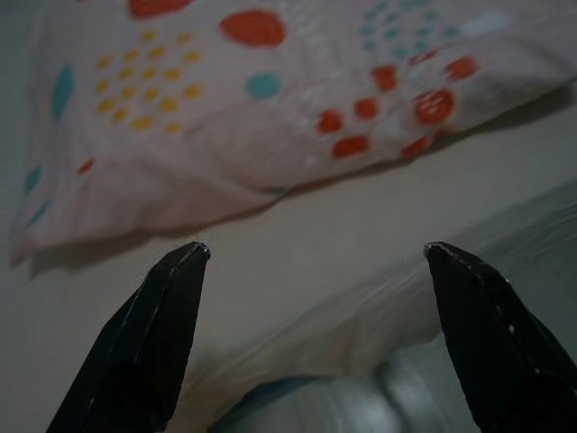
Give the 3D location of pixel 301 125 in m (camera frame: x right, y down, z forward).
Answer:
(0.009, -0.078, 0.330)

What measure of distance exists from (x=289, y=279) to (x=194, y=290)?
27.4cm

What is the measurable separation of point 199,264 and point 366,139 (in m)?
0.278

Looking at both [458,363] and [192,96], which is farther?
[192,96]

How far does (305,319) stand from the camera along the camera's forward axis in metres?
0.362

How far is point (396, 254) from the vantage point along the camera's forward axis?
0.380 meters

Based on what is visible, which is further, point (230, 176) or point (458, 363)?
point (230, 176)

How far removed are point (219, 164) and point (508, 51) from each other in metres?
0.300

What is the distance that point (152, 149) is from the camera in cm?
30.7

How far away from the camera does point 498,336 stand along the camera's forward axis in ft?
0.248

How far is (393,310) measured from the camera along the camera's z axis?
0.411 m

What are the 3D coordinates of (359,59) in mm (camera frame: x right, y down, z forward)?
(64, -144, 345)

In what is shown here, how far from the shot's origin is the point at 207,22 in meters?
0.348

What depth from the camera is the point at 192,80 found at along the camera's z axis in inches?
12.50

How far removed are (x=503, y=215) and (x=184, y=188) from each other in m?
0.339

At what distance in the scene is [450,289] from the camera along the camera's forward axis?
9.9 centimetres

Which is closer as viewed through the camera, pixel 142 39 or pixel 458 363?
pixel 458 363

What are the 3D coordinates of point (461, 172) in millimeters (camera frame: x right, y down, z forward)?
(194, -47, 421)

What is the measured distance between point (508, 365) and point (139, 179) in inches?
11.84

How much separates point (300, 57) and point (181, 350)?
30.4 cm

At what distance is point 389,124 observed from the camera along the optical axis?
0.351 meters
